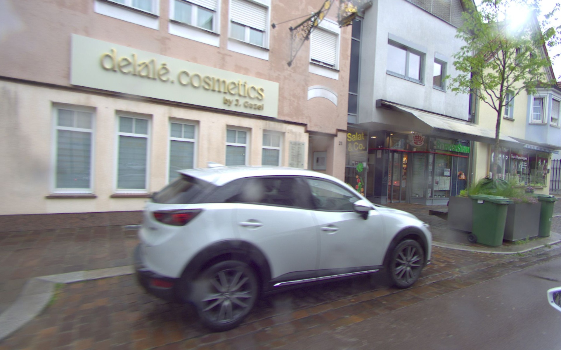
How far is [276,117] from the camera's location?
28.4ft

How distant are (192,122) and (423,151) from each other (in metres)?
10.1

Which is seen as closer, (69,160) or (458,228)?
(69,160)

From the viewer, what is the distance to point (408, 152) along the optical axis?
1294 cm

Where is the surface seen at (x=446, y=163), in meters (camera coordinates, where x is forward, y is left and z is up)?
(13.68, -7.78, 0.61)

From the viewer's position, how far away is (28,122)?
18.7 ft

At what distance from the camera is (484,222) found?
6322 millimetres

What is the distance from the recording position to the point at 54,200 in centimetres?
594

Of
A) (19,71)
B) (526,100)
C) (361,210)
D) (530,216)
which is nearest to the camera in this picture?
(361,210)

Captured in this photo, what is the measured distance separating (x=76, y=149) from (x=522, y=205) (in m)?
10.3

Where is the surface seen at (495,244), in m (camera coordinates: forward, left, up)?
(6.34, -4.69, -1.42)

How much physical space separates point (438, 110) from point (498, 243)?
24.3 ft

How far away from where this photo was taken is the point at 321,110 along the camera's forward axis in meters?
9.59

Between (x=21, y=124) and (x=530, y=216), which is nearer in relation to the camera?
(x=21, y=124)

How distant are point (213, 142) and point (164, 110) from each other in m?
1.40

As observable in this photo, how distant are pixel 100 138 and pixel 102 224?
1829 mm

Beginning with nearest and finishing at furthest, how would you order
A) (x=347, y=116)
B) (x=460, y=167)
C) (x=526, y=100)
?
(x=347, y=116), (x=460, y=167), (x=526, y=100)

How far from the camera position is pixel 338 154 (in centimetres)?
1008

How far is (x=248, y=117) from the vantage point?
8193mm

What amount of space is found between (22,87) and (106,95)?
4.56 feet

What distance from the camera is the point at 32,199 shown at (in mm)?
5748

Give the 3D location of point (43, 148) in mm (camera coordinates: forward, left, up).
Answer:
(5835, 4861, 550)

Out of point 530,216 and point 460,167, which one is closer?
point 530,216
